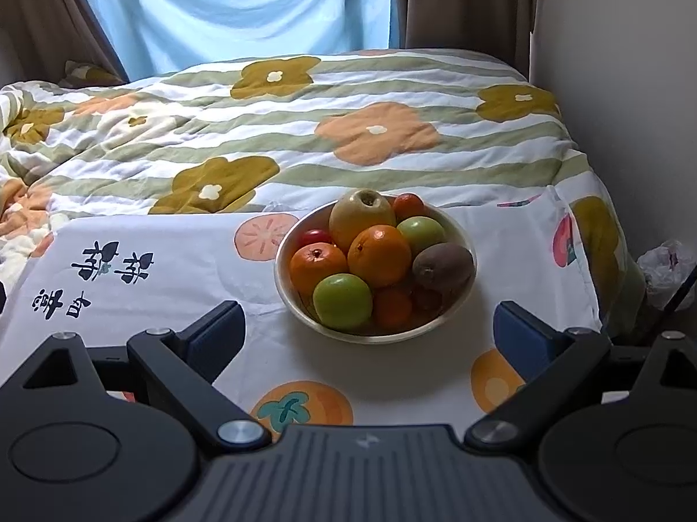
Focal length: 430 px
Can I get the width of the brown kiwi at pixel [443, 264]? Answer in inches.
Looks like 2.1 in.

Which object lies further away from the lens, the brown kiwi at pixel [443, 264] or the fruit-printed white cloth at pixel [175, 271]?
The fruit-printed white cloth is further away.

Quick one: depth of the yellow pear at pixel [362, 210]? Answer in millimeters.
I'd say 437 mm.

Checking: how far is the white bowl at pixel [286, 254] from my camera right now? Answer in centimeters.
Its depth is about 44.1 cm.

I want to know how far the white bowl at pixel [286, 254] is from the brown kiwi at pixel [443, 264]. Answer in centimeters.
Looks like 16.3 cm.

